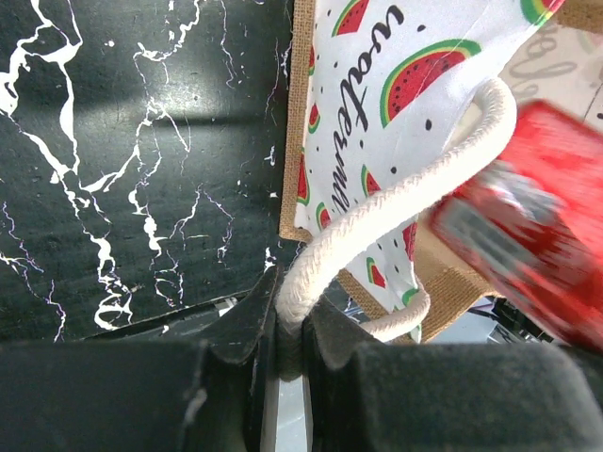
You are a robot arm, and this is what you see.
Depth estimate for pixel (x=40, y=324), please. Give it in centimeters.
25.9 cm
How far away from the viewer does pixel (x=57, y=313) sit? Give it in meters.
0.260 m
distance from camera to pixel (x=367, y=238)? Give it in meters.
0.091 m
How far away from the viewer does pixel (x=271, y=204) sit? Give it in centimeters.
30.3 cm
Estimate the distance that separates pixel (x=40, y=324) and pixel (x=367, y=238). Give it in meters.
0.268 m
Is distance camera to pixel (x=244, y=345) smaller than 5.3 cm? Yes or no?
No
